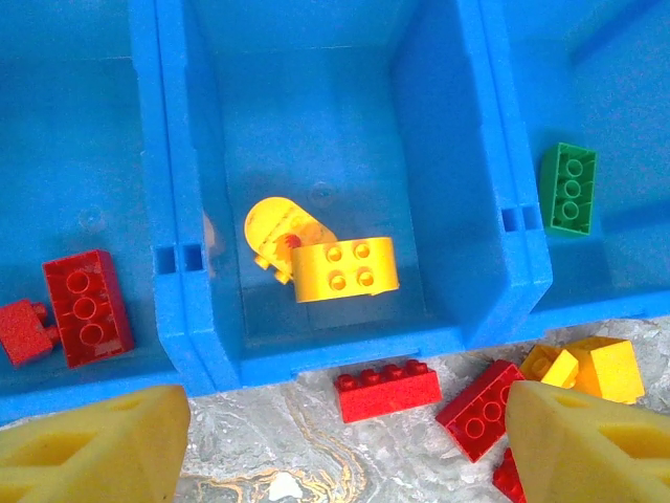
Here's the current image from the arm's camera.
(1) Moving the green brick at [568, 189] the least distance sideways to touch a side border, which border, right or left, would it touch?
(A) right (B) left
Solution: (A) right
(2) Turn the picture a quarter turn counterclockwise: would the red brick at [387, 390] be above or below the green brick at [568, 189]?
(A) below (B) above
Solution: (A) below
